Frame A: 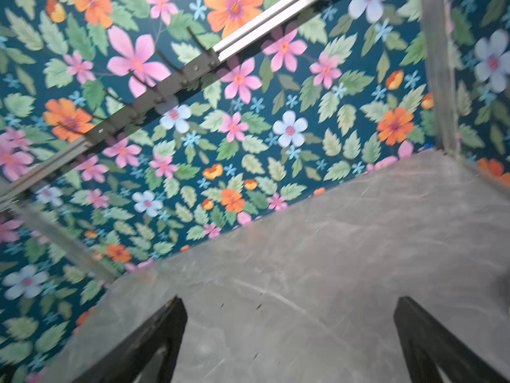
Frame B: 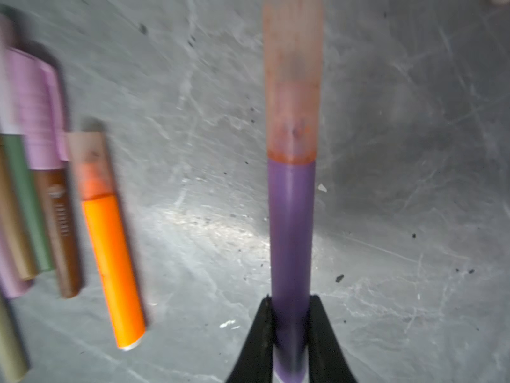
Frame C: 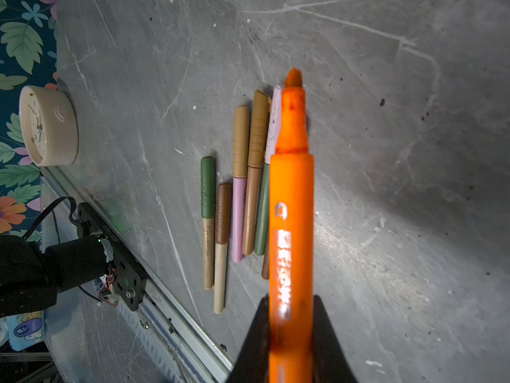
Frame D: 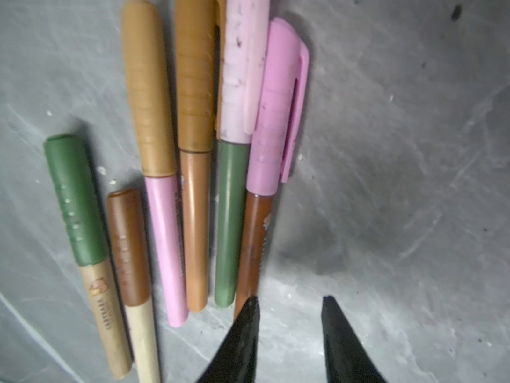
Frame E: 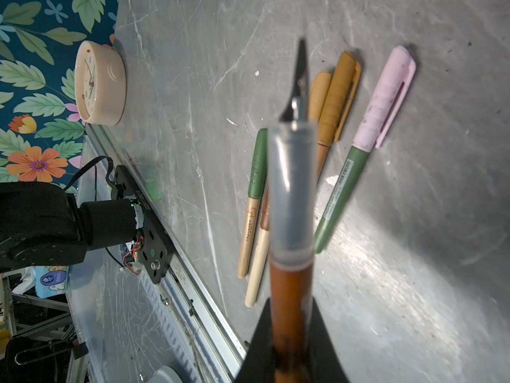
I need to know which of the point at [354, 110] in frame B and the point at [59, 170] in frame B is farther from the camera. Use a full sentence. Of the point at [354, 110] in frame B and the point at [59, 170] in frame B, the more distant from the viewpoint is the point at [59, 170] in frame B.
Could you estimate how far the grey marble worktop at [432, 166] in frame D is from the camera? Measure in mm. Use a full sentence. The camera sees the grey marble worktop at [432, 166] in frame D at a depth of 79 millimeters.
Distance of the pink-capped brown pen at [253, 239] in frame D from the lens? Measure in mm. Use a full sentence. The depth of the pink-capped brown pen at [253, 239] in frame D is 96 millimeters.
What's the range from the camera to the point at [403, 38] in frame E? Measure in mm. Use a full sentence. The estimated depth of the point at [403, 38] in frame E from the camera is 116 millimeters.
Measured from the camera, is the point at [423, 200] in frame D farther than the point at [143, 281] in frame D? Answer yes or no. no
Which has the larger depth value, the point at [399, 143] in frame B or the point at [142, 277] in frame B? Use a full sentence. Between the point at [399, 143] in frame B and the point at [142, 277] in frame B, the greater distance from the camera belongs to the point at [142, 277] in frame B.
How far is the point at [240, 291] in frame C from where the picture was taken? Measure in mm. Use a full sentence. The depth of the point at [240, 291] in frame C is 232 millimeters.
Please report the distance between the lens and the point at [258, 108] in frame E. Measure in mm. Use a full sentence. The distance from the camera to the point at [258, 108] in frame E is 199 millimeters.
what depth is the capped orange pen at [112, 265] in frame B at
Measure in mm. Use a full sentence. The distance between the camera and the capped orange pen at [112, 265] in frame B comes out to 147 millimeters.
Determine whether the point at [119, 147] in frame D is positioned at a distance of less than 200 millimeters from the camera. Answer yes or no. yes
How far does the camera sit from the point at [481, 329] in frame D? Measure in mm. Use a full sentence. The photo places the point at [481, 329] in frame D at a depth of 96 millimeters.
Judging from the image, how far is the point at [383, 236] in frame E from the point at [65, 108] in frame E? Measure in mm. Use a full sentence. The point at [383, 236] in frame E and the point at [65, 108] in frame E are 642 millimeters apart.
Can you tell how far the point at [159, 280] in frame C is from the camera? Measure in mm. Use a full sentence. The photo places the point at [159, 280] in frame C at a depth of 327 millimeters.
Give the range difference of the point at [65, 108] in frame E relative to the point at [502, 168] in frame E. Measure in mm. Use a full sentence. From the camera, the point at [65, 108] in frame E is more distant than the point at [502, 168] in frame E by 428 millimeters.
